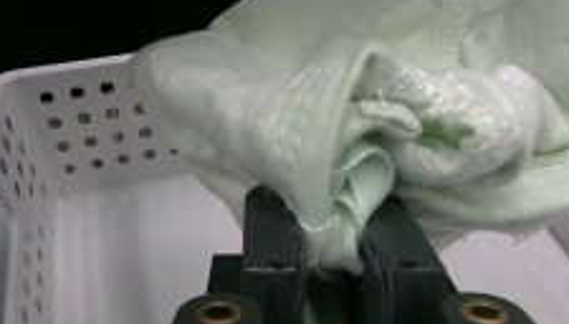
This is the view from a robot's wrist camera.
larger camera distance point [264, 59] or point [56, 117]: point [56, 117]
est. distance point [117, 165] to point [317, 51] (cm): 21
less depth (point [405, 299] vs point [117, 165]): point [405, 299]
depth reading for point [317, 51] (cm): 12
